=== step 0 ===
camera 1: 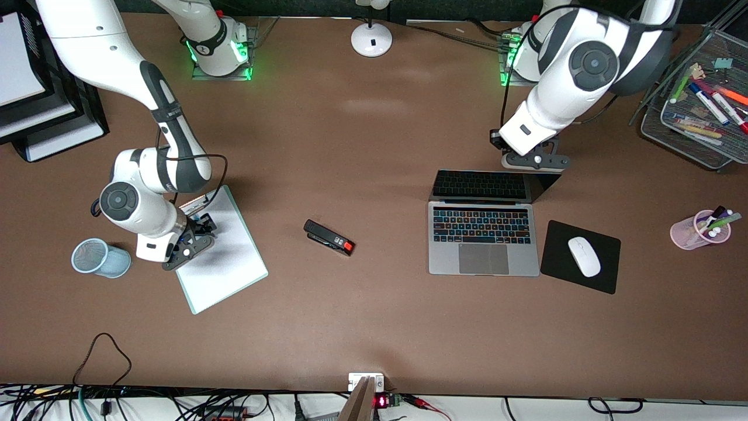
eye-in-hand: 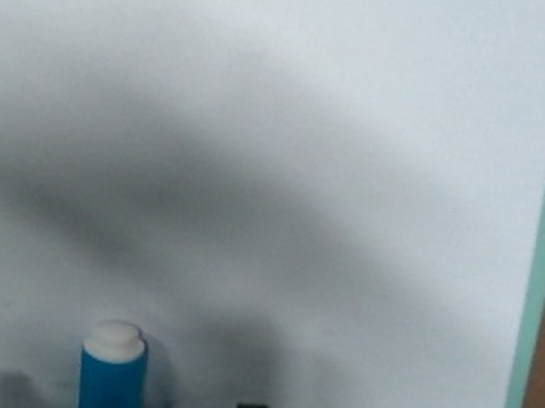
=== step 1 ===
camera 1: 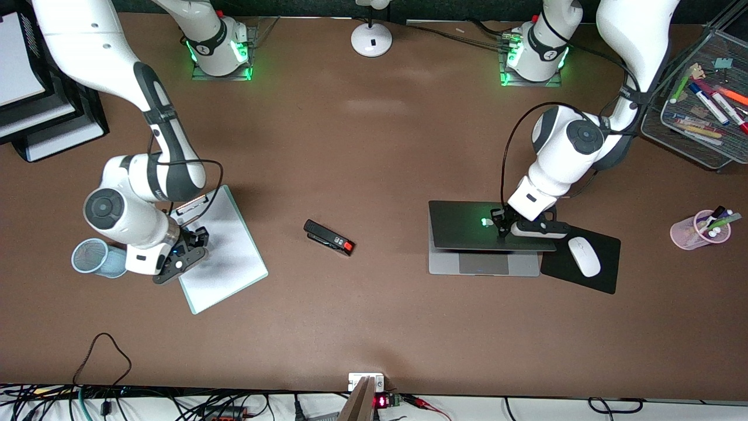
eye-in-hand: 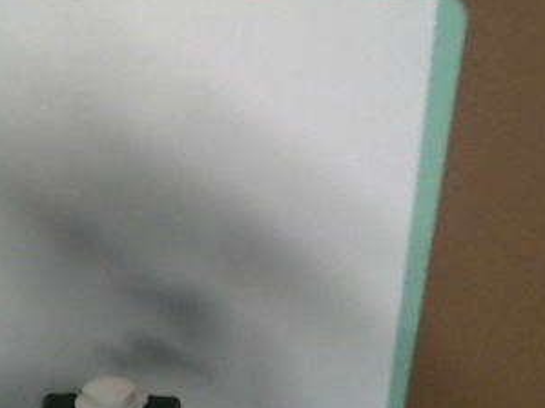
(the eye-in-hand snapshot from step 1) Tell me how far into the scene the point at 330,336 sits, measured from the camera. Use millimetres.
235

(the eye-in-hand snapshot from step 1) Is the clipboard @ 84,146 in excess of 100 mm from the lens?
yes

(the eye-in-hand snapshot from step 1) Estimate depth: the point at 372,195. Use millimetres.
231

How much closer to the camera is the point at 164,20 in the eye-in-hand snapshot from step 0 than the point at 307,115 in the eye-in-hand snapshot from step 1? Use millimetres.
58

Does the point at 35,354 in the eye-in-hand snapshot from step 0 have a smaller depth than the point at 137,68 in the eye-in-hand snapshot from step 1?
yes

